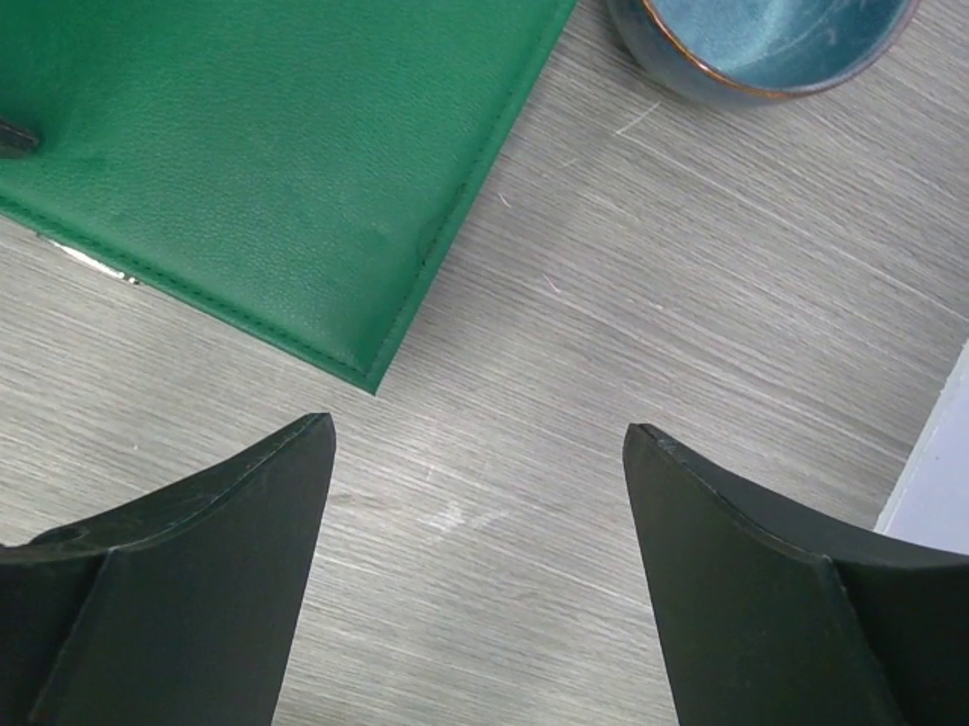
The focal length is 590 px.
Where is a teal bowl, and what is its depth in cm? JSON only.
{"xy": [718, 52], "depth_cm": 29.5}
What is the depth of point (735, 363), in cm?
32.3
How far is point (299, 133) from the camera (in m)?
0.19
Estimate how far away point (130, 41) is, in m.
0.18
